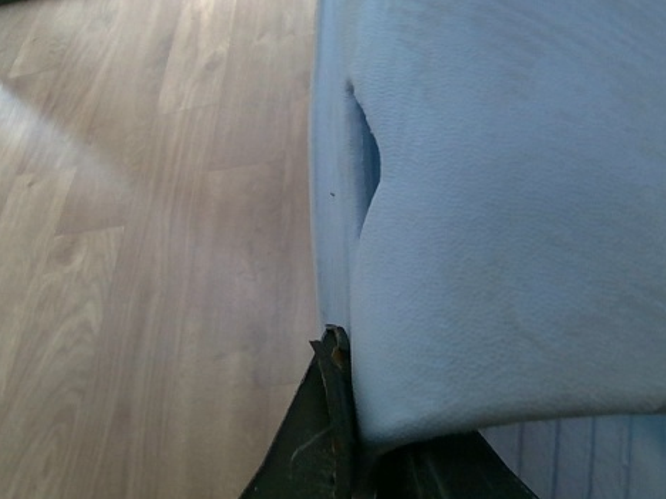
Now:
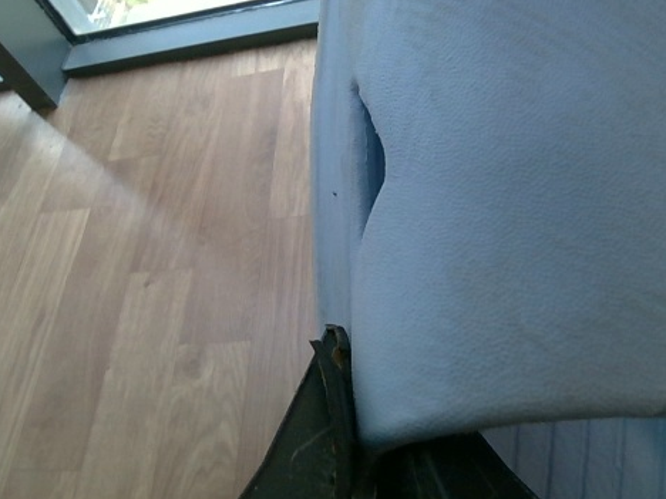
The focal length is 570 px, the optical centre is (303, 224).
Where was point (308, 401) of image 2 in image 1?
on the gripper
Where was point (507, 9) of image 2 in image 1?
moved
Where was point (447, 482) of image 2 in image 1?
on the gripper
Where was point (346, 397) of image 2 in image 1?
on the gripper
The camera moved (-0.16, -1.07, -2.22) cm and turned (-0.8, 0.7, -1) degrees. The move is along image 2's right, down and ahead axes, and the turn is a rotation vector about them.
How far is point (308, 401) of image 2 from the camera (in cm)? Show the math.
Same point in image 1: it moves with the camera, so can't triangulate
Depth ≈ 7.3 cm
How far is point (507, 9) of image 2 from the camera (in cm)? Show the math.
Same point in image 1: it moved, so can't triangulate
Depth ≈ 8.2 cm
